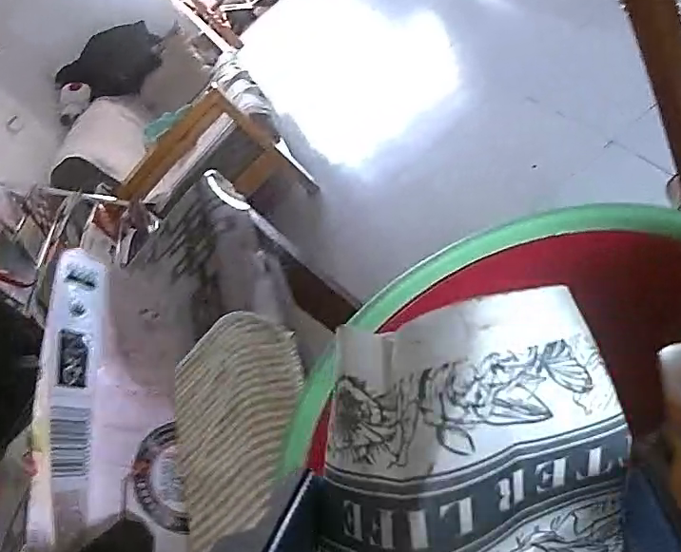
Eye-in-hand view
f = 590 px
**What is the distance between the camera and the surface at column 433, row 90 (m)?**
2.210m

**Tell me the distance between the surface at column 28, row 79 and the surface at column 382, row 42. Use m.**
2.047m

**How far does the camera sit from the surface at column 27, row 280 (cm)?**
155.3cm

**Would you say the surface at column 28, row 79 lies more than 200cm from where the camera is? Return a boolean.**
true

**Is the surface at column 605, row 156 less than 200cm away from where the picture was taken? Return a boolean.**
true

